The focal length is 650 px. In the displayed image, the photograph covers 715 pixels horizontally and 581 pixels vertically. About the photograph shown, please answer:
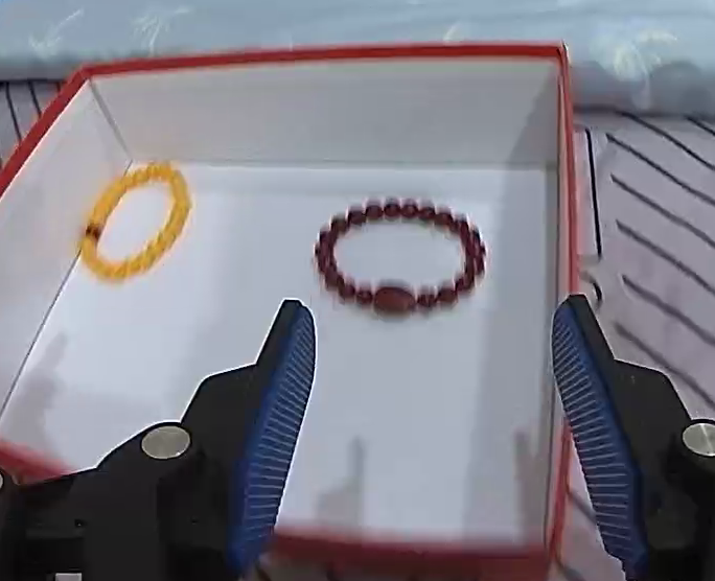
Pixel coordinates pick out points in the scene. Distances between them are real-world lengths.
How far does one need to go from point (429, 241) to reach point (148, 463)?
0.196m

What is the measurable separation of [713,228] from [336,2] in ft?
0.740

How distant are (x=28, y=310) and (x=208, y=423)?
0.220 m

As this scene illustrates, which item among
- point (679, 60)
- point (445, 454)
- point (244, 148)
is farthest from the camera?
point (244, 148)

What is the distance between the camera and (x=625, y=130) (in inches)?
10.75

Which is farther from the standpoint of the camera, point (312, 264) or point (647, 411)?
point (312, 264)

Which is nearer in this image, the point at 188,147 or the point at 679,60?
the point at 679,60

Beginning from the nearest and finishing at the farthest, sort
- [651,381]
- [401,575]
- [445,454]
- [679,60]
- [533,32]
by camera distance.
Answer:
1. [651,381]
2. [401,575]
3. [445,454]
4. [679,60]
5. [533,32]

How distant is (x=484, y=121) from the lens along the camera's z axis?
0.260 m

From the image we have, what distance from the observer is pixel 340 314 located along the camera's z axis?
25.3 centimetres

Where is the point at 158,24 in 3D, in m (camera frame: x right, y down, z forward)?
(-0.122, -0.151, 0.348)

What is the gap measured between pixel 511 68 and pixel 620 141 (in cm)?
7.2

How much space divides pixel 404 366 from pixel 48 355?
159 mm

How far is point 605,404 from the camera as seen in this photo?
0.292ft

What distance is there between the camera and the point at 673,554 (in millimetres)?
66

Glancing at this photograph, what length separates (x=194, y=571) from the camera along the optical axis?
75 mm

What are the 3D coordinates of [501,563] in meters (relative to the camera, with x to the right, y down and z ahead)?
(0.031, 0.066, 0.142)

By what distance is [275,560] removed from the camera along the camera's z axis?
0.202 metres

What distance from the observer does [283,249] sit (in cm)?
27.7

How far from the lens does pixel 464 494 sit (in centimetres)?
20.2

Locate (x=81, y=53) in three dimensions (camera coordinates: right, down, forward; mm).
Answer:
(-177, -138, 359)

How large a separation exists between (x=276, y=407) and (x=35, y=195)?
22.3cm

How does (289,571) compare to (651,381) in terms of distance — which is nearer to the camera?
(651,381)
